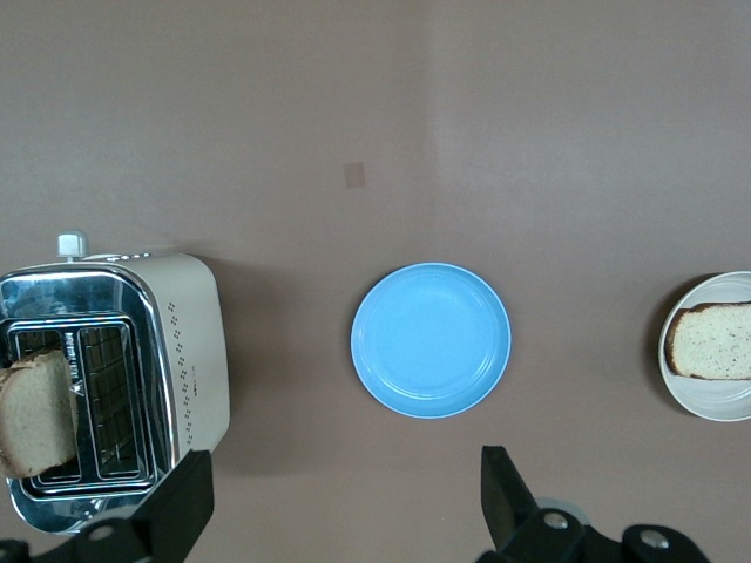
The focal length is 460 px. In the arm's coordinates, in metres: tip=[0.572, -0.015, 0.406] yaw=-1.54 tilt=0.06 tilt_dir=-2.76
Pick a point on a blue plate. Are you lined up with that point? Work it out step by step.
Blue plate: pixel (431, 329)
Where the gripper would land: (364, 289)
Error right in the picture ≈ 0.082 m
Error up in the picture ≈ -0.052 m
Picture right, in the arm's axes = (cos(yaw), sin(yaw)) = (cos(-1.54), sin(-1.54)) = (0.031, -1.000)
Picture up, in the arm's axes = (-sin(yaw), cos(yaw)) = (1.000, 0.031)
Move = error right * picture right + error up * picture up = 0.082 * (0.031, -1.000) + (-0.052) * (1.000, 0.031) = (-0.049, -0.084) m
Target = tip + move = (0.572, -0.015) + (-0.049, -0.084) = (0.523, -0.099) m
Length of the move = sqrt((-0.049)^2 + (-0.084)^2) = 0.097 m
Lined up (within 0.02 m)? 0.097 >= 0.02, so no
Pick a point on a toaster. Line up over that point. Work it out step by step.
Toaster: pixel (134, 319)
Where the gripper would land: (364, 289)
Error right in the picture ≈ -0.196 m
Error up in the picture ≈ 0.006 m (measured parallel to the ground, though from here the point appears below the landing spot)
Picture right, in the arm's axes = (cos(yaw), sin(yaw)) = (cos(-1.54), sin(-1.54)) = (0.031, -1.000)
Picture up, in the arm's axes = (-sin(yaw), cos(yaw)) = (1.000, 0.031)
Move = error right * picture right + error up * picture up = -0.196 * (0.031, -1.000) + 0.006 * (1.000, 0.031) = (0.000, 0.196) m
Target = tip + move = (0.572, -0.015) + (0.000, 0.196) = (0.572, 0.181) m
Length of the move = sqrt(0.000^2 + 0.196^2) = 0.196 m
Lined up to begin with (within 0.02 m)? 0.196 >= 0.02, so no
